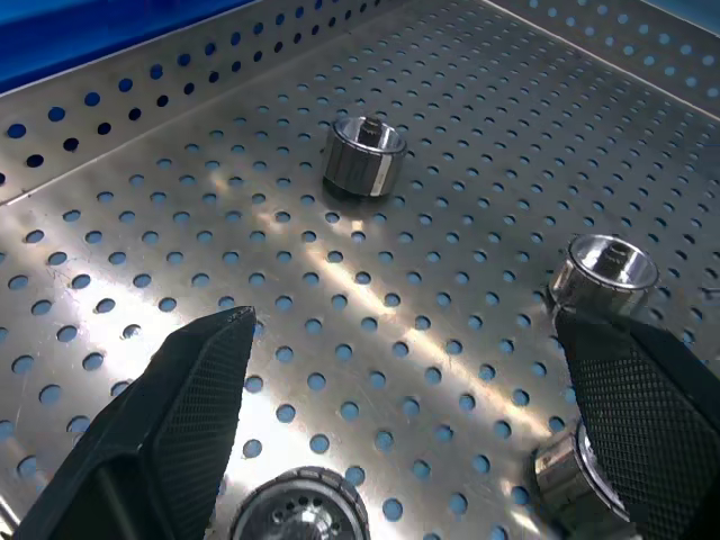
Check if pixel (176, 100) is closer to camera than pixel (206, 496). Answer: no
Tell me the distance from the viewpoint to pixel (358, 100). (Unit: cm) No need to be exact. Digits only. Answer: 27
Camera distance of pixel (136, 271)? (Unit: cm) No need to be exact. Digits only. Answer: 18
